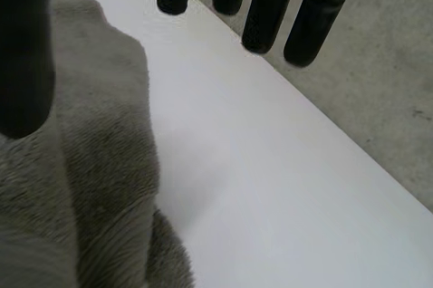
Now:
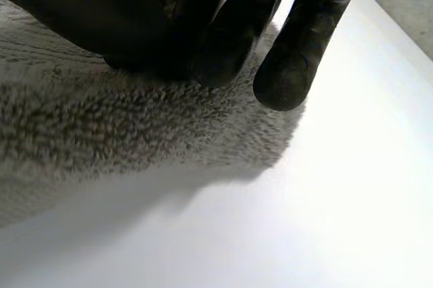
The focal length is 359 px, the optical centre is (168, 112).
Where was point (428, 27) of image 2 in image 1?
[373, 135]
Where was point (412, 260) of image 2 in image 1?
out of view
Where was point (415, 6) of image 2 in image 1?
[357, 117]
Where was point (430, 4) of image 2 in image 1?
[370, 114]
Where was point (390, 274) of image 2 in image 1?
out of view
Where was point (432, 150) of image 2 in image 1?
out of view
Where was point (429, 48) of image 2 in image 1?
[377, 155]
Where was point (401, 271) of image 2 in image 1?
out of view
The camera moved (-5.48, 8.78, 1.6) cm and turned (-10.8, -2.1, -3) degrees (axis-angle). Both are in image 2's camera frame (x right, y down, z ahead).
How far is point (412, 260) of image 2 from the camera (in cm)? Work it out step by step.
In image 1: out of view, so can't triangulate
Depth ≈ 20.8 cm
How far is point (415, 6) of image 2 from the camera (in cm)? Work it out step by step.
In image 1: (357, 117)
Lens distortion: small
With the camera's turn undone = (357, 117) rotated by (10.8, 2.1, 3) degrees = (378, 59)
Parallax in y = 59 − 6 = 53 px
Pixels from centre = 59 − 112 = -53 px
Depth = (focal length × move down − pixels from centre × move ahead) ÷ parallax = (359 × 8.78 − (-53) × 1.6) ÷ 53 = (3152.02 − (-84.8)) ÷ 53 = 3236.82 ÷ 53 = 61.1 cm
